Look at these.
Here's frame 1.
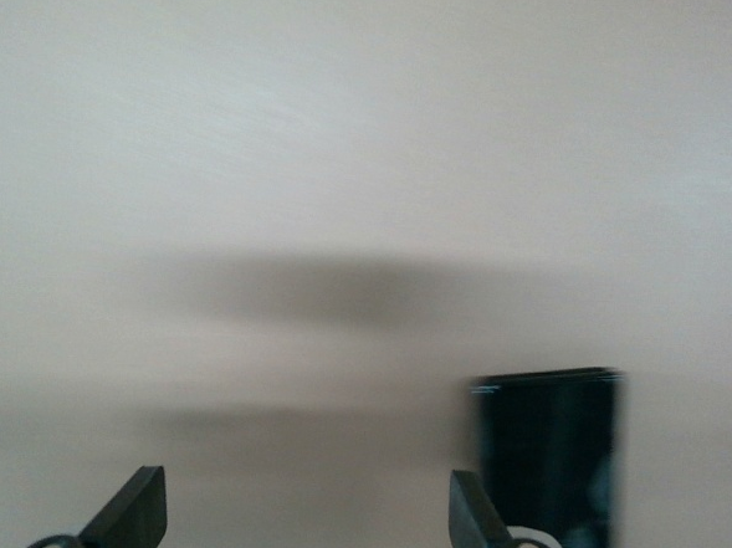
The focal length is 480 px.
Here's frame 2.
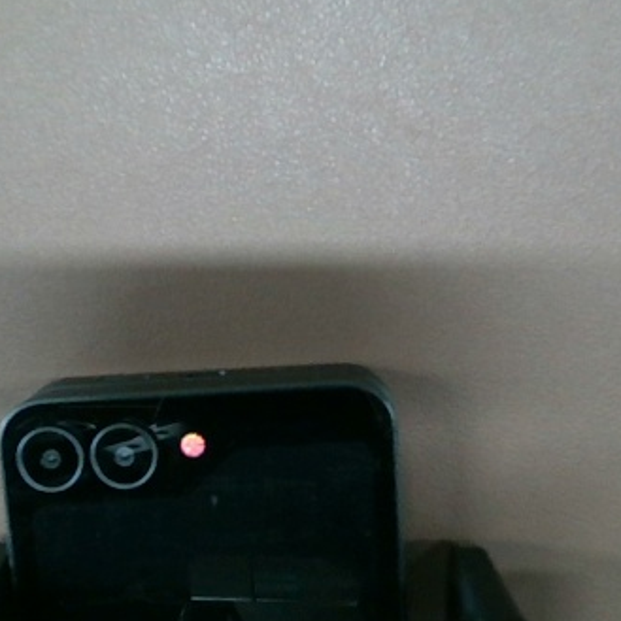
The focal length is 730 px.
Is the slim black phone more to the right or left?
left
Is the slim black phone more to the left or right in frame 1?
right
